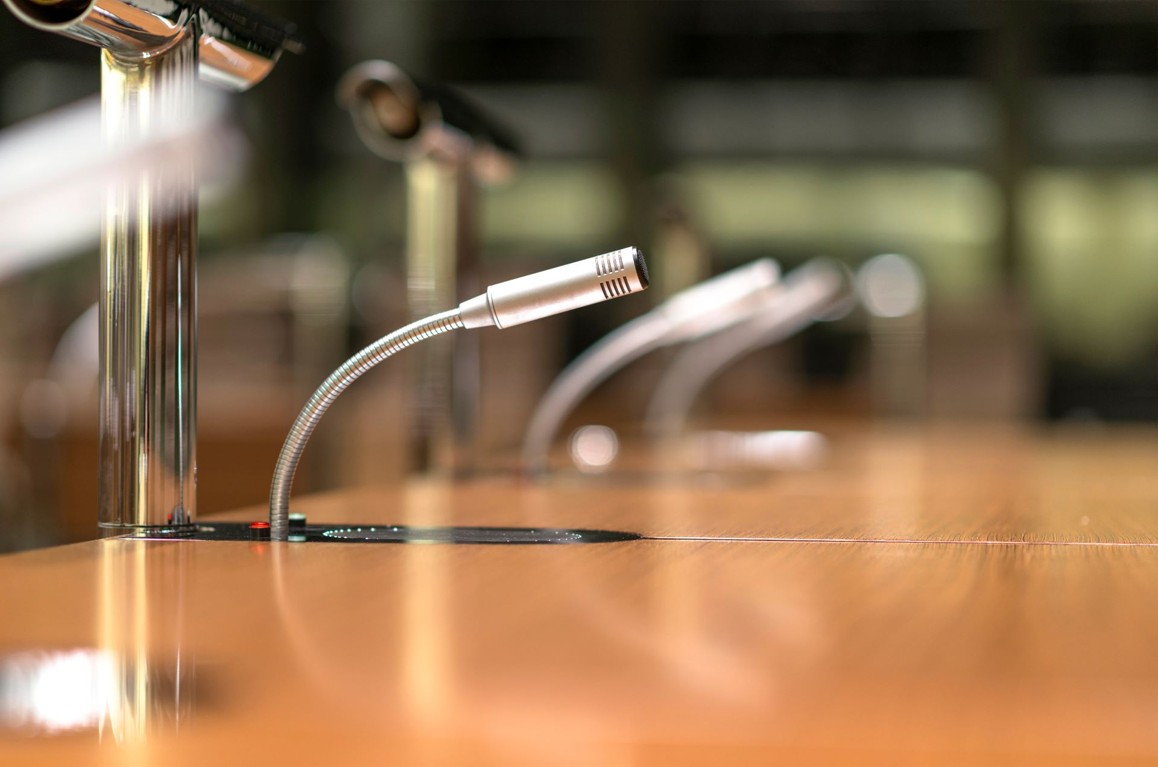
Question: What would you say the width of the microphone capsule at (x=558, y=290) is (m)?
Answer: 0.018 m wide.

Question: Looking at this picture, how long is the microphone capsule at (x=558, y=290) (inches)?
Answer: 3.0 in or so.

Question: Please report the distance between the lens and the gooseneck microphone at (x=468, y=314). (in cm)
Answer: The camera is 83.3 cm from the gooseneck microphone at (x=468, y=314).

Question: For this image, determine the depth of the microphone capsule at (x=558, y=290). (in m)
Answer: Maybe 0.809 m.

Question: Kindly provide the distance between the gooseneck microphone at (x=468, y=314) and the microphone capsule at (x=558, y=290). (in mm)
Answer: Estimated: 46 mm.

